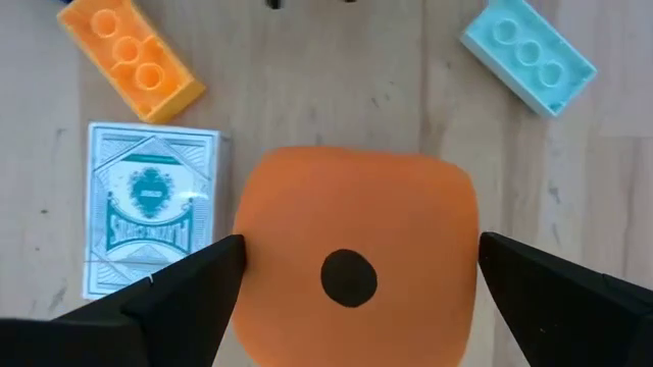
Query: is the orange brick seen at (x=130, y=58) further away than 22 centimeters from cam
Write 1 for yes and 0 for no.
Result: 0
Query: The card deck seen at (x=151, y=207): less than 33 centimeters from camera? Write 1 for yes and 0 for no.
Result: 1
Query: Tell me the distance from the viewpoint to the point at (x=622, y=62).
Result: 17.9 centimeters
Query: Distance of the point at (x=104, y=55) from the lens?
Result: 15.4 centimeters
